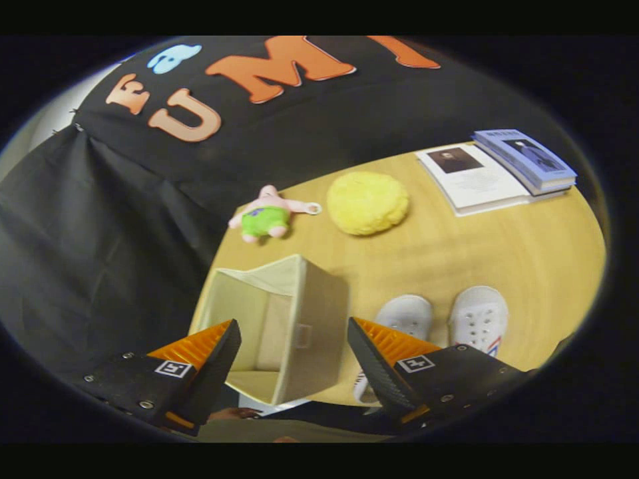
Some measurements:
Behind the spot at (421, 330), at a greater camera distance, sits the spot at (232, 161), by 46cm.
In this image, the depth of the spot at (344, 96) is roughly 49cm.
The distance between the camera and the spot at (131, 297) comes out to 62cm.
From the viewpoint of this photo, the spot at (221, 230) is 104cm away.
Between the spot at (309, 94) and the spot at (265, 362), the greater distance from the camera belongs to the spot at (309, 94).
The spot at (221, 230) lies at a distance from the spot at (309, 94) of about 85cm.
